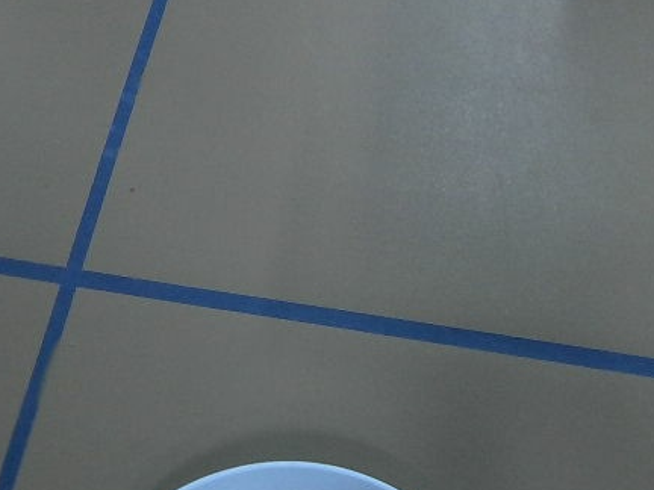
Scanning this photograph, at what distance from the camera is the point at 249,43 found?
17.45 inches

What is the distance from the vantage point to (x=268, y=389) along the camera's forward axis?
0.38 m

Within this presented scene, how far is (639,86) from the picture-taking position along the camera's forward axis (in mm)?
399

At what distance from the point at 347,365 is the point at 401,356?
0.03 metres

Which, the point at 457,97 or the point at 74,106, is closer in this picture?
the point at 457,97

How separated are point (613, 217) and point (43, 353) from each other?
0.33 meters

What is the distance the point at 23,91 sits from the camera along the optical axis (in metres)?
0.45

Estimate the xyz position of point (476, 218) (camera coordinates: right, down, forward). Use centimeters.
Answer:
(8.4, -1.5, 39.0)

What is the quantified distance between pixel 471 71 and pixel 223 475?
266 mm

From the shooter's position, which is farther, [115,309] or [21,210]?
[21,210]

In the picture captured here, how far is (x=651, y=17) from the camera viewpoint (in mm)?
411

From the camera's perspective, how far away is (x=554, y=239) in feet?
1.25

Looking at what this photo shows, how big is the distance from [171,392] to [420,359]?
135 mm

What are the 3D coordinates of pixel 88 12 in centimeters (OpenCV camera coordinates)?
(-15.5, -15.2, 46.6)

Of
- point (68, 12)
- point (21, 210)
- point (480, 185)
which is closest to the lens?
point (480, 185)

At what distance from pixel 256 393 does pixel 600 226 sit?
209 millimetres

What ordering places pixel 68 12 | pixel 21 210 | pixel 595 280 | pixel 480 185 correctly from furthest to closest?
pixel 68 12
pixel 21 210
pixel 480 185
pixel 595 280

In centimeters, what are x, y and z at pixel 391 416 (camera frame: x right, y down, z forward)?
(3.4, 9.0, 36.7)

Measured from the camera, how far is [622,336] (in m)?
0.36

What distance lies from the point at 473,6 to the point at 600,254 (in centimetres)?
17.4

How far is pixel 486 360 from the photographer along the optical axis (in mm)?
368

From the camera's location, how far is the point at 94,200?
1.396 ft
